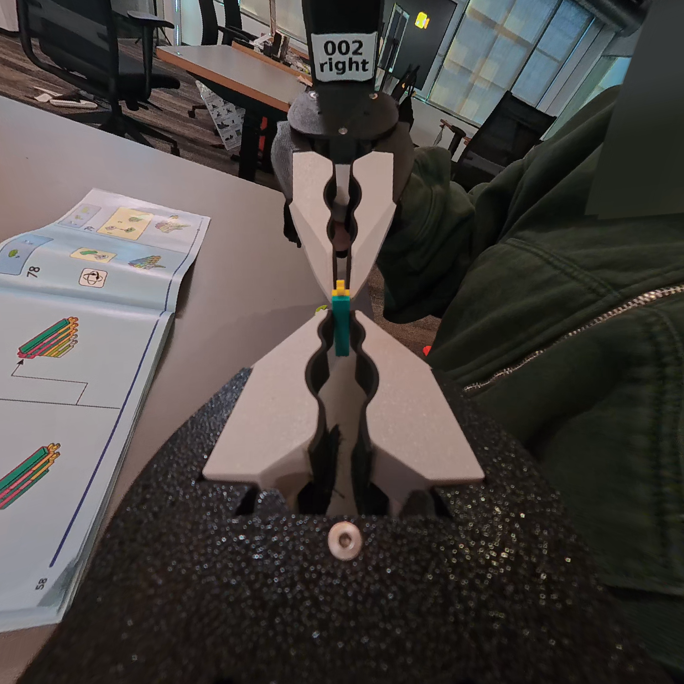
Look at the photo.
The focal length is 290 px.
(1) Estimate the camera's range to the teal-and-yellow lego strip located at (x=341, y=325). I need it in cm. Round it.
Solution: approximately 14 centimeters
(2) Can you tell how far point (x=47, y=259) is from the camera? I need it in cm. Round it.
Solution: approximately 23 centimeters
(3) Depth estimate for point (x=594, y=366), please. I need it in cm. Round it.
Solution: approximately 14 centimeters
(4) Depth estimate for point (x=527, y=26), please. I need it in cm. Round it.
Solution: approximately 463 centimeters
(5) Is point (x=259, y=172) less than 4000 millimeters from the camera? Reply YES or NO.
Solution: YES
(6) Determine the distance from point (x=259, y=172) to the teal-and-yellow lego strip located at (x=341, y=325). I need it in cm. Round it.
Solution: approximately 272 centimeters
